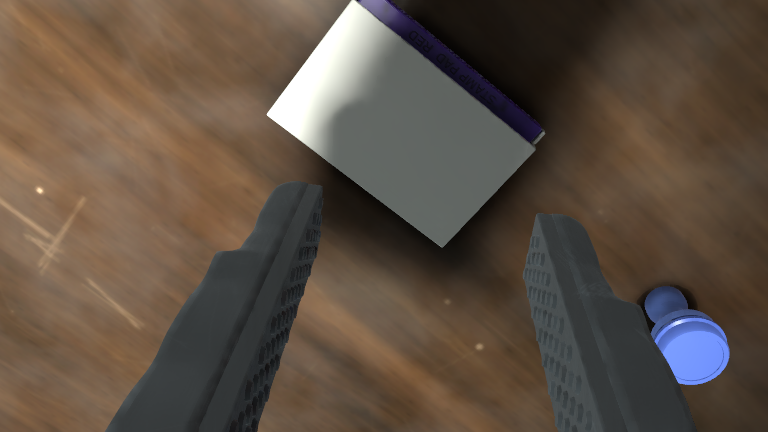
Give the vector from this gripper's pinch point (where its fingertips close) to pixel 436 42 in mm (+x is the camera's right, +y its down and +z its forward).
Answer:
(11, -72, 113)

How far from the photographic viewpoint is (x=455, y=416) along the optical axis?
36.4 centimetres

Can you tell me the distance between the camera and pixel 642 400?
0.102m

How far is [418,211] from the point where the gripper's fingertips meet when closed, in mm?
137

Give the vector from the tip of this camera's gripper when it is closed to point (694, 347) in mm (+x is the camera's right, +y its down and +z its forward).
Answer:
(115, 49, 118)

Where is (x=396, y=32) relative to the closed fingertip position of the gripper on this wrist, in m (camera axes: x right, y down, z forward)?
(-0.005, -0.075, 0.112)

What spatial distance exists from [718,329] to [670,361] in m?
0.023

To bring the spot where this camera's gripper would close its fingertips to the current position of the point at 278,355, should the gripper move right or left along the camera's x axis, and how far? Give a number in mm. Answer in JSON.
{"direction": "left", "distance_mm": 28}

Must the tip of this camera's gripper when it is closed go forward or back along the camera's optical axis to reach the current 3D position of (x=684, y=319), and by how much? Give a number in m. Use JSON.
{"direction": "forward", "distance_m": 0.120}

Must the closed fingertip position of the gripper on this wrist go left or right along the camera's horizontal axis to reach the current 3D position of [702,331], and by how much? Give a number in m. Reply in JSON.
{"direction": "right", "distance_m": 0.116}

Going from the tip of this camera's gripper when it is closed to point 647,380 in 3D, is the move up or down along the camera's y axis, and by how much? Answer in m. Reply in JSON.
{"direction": "down", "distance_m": 0.021}

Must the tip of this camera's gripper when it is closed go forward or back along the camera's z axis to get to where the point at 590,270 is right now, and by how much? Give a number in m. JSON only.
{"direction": "back", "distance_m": 0.029}

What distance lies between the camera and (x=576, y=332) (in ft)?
0.389

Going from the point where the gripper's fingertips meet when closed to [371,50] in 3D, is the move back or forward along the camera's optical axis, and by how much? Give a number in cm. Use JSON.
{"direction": "forward", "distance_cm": 11.1}

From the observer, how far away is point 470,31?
0.285 meters

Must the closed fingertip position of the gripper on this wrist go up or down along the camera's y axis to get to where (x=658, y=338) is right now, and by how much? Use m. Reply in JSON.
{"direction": "down", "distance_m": 0.047}

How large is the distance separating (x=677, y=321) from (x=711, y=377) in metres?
0.027

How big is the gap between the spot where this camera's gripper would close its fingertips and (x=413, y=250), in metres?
0.160

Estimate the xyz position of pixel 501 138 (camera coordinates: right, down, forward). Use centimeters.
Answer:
(4.8, -3.1, 28.9)

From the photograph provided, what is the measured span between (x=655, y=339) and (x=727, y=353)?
0.027 m
